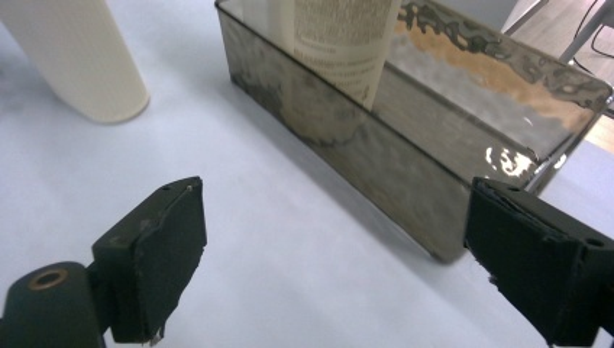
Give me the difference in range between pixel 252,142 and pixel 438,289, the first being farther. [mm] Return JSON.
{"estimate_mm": 64}
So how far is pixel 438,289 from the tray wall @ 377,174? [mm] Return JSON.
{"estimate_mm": 83}
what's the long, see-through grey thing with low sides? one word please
tray
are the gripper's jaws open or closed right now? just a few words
open, holding nothing
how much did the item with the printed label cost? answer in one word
unknown
